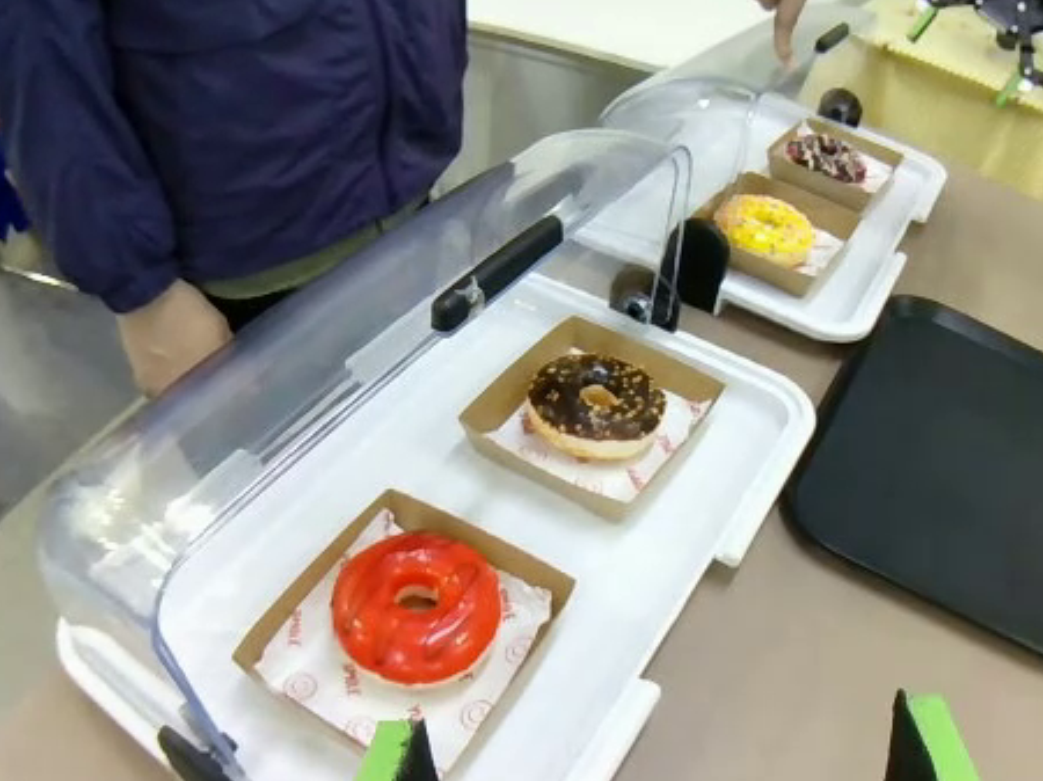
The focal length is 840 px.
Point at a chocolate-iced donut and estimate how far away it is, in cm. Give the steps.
Position in the image: (594, 404)
Opposite edges: (534, 376), (652, 435)
Apparent span = √((652 - 534)² + (435 - 376)²) = 132 px
True span ≈ 9.0 cm
Distance from the camera = focal length × true span / apparent span = 840 × 9.0 / 132 = 57.3 cm
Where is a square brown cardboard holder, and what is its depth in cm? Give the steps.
Position in the image: (585, 334)
Opposite edges: (507, 369), (682, 459)
Apparent span = √((682 - 507)² + (459 - 369)²) = 197 px
True span ≈ 13.6 cm
Distance from the camera = focal length × true span / apparent span = 840 × 13.6 / 197 = 58.0 cm
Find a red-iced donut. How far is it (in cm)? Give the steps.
Position in the image: (416, 601)
Opposite edges: (332, 609), (499, 609)
Apparent span = 499 - 332 = 167 px
True span ≈ 9.0 cm
Distance from the camera = focal length × true span / apparent span = 840 × 9.0 / 167 = 45.3 cm
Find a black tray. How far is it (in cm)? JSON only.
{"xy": [960, 473], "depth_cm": 59.9}
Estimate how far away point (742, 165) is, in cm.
88.0
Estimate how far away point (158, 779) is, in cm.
38.3
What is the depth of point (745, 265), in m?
0.722
